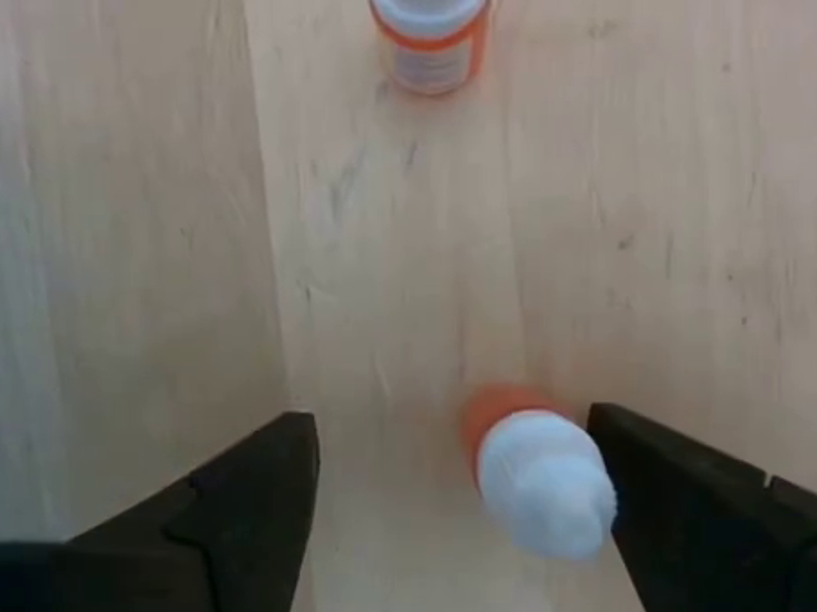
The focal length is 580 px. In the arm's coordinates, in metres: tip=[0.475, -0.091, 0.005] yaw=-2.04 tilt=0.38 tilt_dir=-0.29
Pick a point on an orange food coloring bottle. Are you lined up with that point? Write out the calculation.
Orange food coloring bottle: pixel (535, 471)
Spot straight below the gripper: (454, 424)
Gap right in the image ≈ 0.009 m
Gap up in the image ≈ 0.000 m
Image right, in the arm's axes = (cos(yaw), sin(yaw)) = (cos(-2.04), sin(-2.04)) = (-0.452, -0.892)
Image up, in the arm's axes = (-sin(yaw), cos(yaw)) = (0.892, -0.452)
Move = gap right * image right + gap up * image up = 0.009 * (-0.452, -0.892) + 0.000 * (0.892, -0.452) = (-0.004, -0.008) m
Goal = tip + move = (0.475, -0.091) + (-0.004, -0.008) = (0.471, -0.099) m
Distance to move = sqrt((-0.004)^2 + (-0.008)^2) = 0.009 m
Lined up (within 0.02 m)? 0.009 < 0.02, so yes
